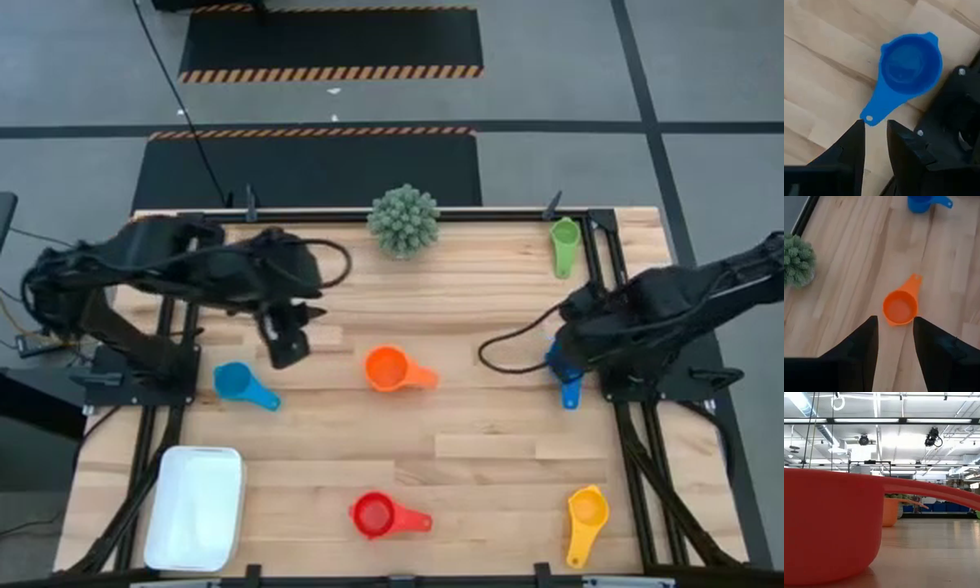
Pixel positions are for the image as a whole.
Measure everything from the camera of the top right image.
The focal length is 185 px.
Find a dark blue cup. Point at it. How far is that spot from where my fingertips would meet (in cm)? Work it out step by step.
Where the fingertips would meet: at (877, 126), depth ~ 10.9 cm
Dark blue cup: at (911, 63), depth ~ 27.5 cm
Forward = object depth - fingertip depth = 27.5 - 10.9 = 16.6 cm
Right of the fingertips ~ 6.6 cm
Down from the fingertips ~ -6.5 cm
Total distance = sqrt(forward**2 + right**2 + down**2) = sqrt(16.6**2 + 6.6**2 + (-6.5)**2) = 19.0 cm
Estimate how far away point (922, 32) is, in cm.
26.7
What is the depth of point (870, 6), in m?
0.263
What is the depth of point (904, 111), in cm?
29.5
